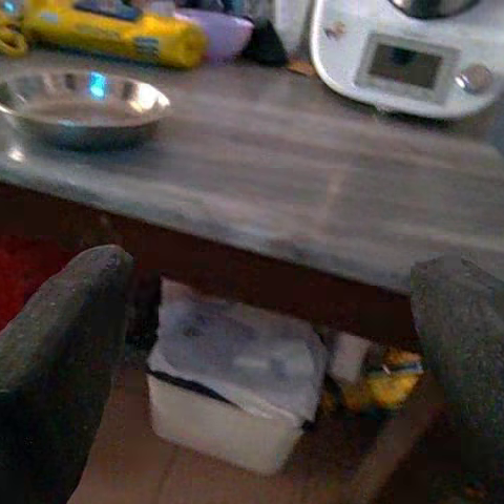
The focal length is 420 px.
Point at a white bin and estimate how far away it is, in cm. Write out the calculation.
Pixel: (194, 420)
Edges: (151, 405), (289, 453)
Size in pixels = √((289 - 151)² + (453 - 405)²) = 146 px
True size ≈ 28.5 cm
Depth = focal length × true size / size in pixels = 420 × 28.5 / 146 = 82.0 cm
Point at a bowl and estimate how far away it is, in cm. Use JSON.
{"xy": [72, 109], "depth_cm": 39.7}
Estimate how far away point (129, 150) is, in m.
0.361
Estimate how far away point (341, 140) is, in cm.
47.0
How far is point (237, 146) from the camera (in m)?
0.407
